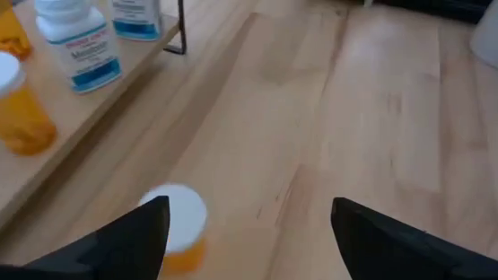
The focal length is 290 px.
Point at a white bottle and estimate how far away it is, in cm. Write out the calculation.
Pixel: (71, 21)
Opposite edges: (53, 51), (105, 22)
Apparent span = √((105 − 53)² + (51 − 22)²) = 60 px
True span ≈ 4.9 cm
Distance = focal length × true span ÷ apparent span = 290 × 4.9 ÷ 60 = 23.7 cm
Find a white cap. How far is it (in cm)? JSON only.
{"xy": [188, 214], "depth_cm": 18.5}
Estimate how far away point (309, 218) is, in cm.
25.9
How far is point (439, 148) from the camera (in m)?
0.31
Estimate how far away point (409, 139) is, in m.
0.32
